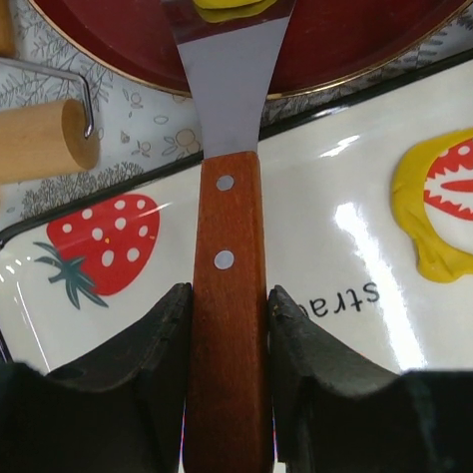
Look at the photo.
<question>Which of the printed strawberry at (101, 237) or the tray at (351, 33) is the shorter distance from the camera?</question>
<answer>The tray</answer>
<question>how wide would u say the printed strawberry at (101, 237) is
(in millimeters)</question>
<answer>~52 millimeters</answer>
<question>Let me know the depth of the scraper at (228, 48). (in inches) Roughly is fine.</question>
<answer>~7 inches</answer>
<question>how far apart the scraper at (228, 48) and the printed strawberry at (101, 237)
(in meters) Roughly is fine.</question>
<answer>~0.13 meters</answer>
